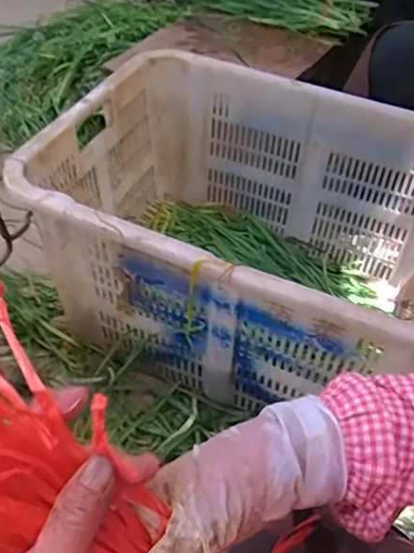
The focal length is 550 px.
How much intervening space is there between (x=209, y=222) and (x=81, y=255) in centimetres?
34.3

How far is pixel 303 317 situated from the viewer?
64.5 centimetres

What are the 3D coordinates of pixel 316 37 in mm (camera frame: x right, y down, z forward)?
(237, -512, 1221)

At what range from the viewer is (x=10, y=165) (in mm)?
732

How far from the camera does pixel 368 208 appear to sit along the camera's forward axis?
3.266 feet

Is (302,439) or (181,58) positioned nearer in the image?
(302,439)

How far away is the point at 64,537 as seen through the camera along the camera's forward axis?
223mm

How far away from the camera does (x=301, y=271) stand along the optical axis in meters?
1.00

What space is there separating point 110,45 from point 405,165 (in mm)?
802

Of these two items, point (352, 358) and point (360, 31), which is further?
point (360, 31)

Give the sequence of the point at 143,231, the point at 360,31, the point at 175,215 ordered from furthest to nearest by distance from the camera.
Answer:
the point at 360,31, the point at 175,215, the point at 143,231

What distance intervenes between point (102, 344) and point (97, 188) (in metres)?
0.26

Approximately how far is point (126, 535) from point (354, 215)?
852mm

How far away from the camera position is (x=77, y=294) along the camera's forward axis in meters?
0.83

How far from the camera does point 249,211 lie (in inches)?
43.47

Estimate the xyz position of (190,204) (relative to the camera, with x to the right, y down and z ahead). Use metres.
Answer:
(-0.032, -0.144, 1.133)

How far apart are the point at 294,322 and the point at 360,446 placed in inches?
14.40

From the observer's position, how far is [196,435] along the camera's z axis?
0.83 meters

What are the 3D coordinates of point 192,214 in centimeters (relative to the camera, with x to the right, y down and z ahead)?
(-2.7, -11.6, 106.3)

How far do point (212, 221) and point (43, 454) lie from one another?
83.2 cm

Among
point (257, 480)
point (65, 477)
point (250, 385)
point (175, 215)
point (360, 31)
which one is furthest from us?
point (360, 31)

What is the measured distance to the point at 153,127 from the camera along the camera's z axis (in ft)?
3.38

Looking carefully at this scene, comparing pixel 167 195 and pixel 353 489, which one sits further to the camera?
pixel 167 195
